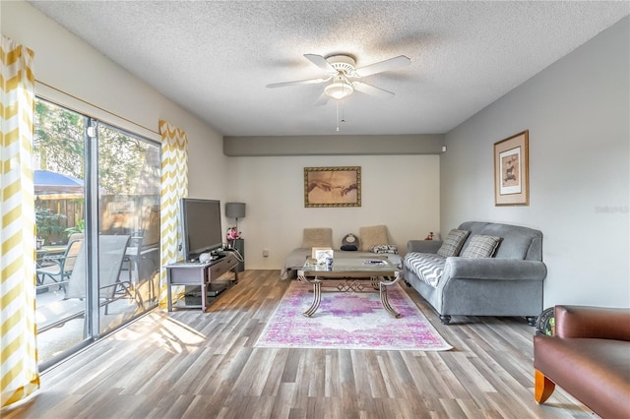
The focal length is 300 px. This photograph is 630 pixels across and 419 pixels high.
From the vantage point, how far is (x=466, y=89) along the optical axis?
345 cm

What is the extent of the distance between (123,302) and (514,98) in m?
4.85

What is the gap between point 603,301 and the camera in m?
2.34

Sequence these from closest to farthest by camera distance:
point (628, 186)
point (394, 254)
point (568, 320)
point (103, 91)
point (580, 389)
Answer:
point (580, 389), point (568, 320), point (628, 186), point (103, 91), point (394, 254)

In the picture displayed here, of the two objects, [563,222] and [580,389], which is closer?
[580,389]

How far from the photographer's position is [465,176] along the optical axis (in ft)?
15.5

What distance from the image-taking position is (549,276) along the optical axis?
113 inches

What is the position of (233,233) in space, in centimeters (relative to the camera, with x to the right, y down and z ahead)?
(-145, 43, 530)

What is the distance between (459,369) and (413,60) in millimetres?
2613

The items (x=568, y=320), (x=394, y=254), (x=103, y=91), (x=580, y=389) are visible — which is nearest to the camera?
(x=580, y=389)

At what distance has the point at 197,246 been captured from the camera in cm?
371

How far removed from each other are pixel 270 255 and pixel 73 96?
4.11 meters

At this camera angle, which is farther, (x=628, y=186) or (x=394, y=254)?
(x=394, y=254)

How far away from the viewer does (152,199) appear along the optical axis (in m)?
3.50

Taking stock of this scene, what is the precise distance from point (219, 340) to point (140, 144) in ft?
7.43

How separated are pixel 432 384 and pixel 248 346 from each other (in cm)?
148

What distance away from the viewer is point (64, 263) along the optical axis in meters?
2.38

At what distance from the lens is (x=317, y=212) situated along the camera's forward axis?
5859 mm

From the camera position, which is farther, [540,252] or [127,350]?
[540,252]

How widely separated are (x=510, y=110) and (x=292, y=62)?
8.71 feet

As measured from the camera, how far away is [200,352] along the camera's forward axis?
8.13 ft

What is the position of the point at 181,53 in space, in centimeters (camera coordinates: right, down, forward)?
(-115, -135, 257)

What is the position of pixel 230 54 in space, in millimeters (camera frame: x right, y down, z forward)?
(-731, -1346, 2584)
